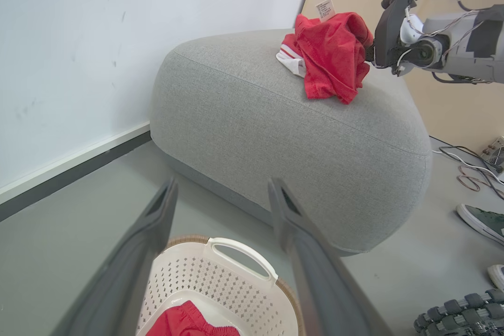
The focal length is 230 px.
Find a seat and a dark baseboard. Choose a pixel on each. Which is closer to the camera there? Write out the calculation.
Seat: at (272, 130), depth ≈ 38.5 cm
Dark baseboard: at (39, 186), depth ≈ 46.4 cm
Comparison: 38.5 < 46.4
Closer: seat
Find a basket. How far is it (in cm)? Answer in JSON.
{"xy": [220, 280], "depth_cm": 37.1}
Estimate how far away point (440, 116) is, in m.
1.228
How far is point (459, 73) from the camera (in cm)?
30.5
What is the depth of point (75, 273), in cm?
39.3
